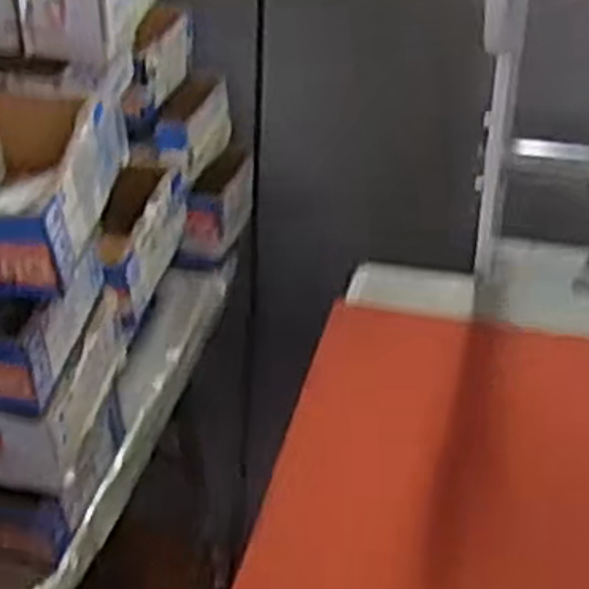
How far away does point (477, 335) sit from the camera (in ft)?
2.607

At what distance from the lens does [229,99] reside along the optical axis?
1.156 m

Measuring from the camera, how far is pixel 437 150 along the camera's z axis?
3.232ft

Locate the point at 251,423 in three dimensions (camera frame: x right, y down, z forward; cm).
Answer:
(-5.0, 15.1, 117.7)

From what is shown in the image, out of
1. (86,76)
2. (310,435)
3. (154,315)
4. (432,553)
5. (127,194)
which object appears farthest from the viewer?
(154,315)

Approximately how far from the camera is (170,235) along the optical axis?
38.82 inches

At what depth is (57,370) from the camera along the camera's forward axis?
0.752 meters

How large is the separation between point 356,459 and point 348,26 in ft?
1.436

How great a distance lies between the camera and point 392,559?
25.98 inches

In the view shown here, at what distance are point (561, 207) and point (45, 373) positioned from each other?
624 mm

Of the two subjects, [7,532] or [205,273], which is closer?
[7,532]

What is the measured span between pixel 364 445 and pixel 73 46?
38.3 cm

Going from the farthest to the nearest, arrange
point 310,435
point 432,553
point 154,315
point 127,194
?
point 154,315 → point 127,194 → point 310,435 → point 432,553

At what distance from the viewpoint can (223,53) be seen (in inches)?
44.79

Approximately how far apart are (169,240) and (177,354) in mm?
123

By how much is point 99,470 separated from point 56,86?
0.331 metres

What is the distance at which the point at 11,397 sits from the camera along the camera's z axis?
71.4 cm

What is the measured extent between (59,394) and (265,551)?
21.0cm

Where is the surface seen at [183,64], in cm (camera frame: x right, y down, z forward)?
(-12.1, -24.8, 110.6)

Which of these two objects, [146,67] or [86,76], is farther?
[146,67]

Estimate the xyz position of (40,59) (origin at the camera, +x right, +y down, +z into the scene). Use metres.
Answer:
(-0.205, -0.189, 0.817)

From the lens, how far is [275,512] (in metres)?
0.680

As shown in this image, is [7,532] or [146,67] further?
[146,67]
